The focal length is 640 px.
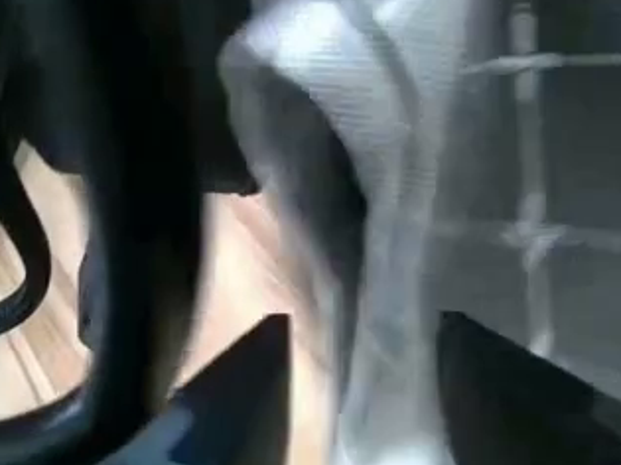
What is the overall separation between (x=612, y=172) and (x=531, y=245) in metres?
0.028

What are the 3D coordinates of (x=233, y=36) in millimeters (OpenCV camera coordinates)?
(-12, -30, 99)

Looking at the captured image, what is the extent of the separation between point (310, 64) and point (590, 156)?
9.9 centimetres

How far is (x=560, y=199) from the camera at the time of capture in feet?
0.559

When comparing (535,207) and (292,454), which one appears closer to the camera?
(535,207)

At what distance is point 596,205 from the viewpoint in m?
0.165

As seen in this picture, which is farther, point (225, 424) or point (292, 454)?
point (292, 454)

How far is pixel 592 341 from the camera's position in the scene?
0.556 ft

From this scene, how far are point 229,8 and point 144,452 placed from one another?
0.066 meters

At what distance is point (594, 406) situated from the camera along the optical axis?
0.229 ft

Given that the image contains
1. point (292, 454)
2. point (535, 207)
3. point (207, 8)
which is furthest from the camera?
point (292, 454)

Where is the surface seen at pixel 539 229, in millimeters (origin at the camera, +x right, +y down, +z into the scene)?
(62, -1, 174)

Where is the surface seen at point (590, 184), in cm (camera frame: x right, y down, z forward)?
(7.3, -1.3, 16.5)

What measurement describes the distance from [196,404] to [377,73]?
5.8 centimetres

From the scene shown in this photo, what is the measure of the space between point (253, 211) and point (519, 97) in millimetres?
116

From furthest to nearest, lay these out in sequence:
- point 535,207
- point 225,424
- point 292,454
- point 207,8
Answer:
point 292,454
point 535,207
point 207,8
point 225,424

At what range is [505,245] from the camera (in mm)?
178

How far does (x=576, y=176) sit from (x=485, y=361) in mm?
102

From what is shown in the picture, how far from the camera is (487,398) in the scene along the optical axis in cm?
8.1

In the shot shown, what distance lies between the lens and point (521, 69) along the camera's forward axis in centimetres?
17.0

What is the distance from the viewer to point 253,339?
0.295 feet

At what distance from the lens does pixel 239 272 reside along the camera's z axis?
258 mm
